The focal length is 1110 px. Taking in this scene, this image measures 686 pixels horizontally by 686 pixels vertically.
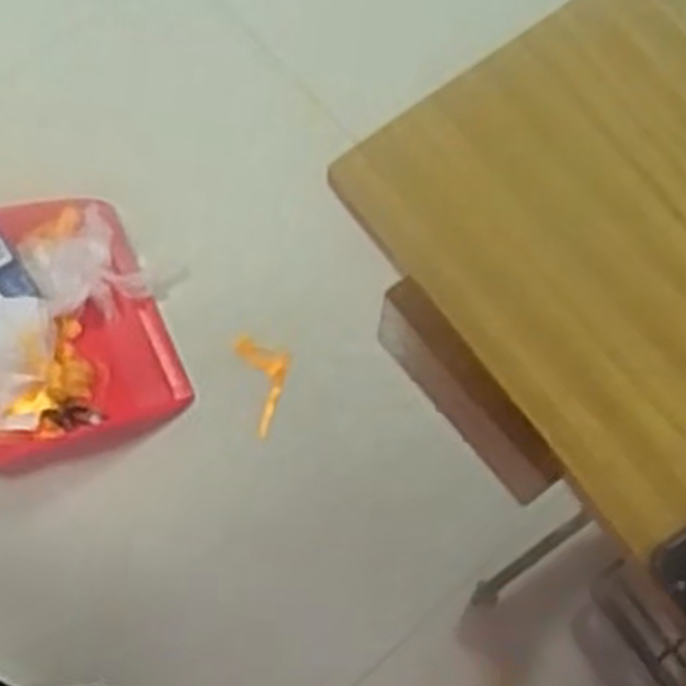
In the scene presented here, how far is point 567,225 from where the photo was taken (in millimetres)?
494

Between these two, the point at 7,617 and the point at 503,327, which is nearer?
the point at 503,327

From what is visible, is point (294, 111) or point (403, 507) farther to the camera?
point (294, 111)

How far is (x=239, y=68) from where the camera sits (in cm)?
138.6

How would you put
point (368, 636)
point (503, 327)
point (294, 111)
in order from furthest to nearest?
point (294, 111)
point (368, 636)
point (503, 327)

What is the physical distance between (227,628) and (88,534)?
0.18 m

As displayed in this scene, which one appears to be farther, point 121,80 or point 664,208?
point 121,80

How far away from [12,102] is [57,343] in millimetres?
409

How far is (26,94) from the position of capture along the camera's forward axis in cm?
147.7

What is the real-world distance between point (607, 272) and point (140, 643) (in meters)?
0.81

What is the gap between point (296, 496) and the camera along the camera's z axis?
1.20 meters

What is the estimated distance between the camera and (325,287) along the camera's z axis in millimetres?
1234

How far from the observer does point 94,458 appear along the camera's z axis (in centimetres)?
122.5

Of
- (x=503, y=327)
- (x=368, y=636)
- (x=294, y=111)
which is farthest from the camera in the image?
(x=294, y=111)

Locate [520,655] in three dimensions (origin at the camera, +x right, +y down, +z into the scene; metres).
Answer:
(0.186, 0.327, 1.124)

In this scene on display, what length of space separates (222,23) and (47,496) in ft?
2.02

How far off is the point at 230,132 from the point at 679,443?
0.98 m

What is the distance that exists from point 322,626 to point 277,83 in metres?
0.64

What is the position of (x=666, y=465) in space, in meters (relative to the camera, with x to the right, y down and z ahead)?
(0.138, 0.052, 0.460)

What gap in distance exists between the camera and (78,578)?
117.6cm

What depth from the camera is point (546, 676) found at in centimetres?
111.7

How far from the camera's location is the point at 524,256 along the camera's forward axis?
490 millimetres

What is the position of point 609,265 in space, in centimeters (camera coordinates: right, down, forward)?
(11.8, -3.4, 49.0)
